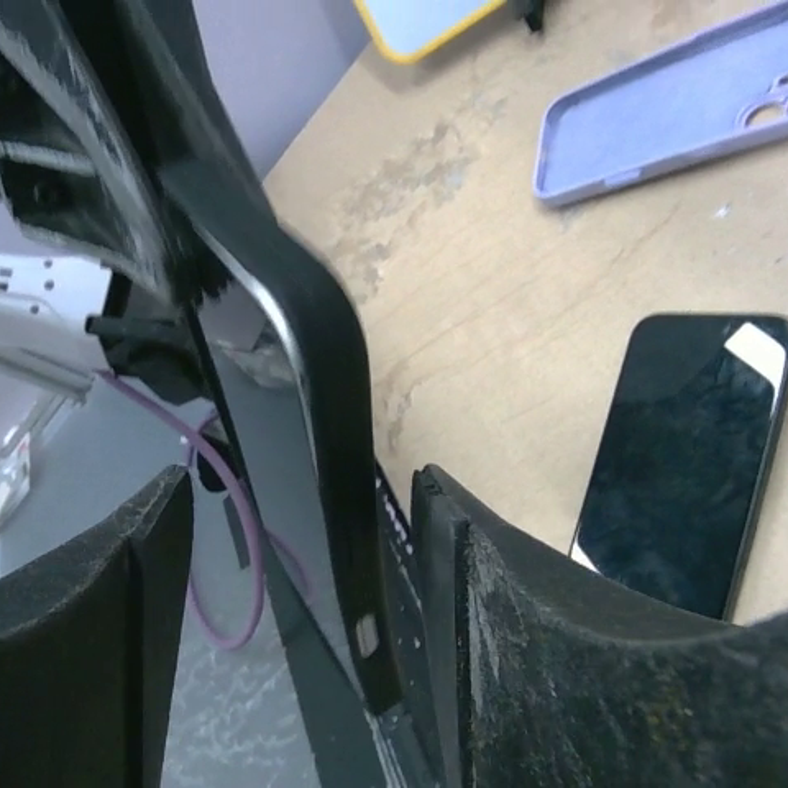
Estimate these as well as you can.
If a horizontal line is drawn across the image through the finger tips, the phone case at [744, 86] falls above it.
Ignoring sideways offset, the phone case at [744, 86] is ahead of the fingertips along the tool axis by 0.26 meters.
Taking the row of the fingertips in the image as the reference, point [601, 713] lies below it.
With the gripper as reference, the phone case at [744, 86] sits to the right.
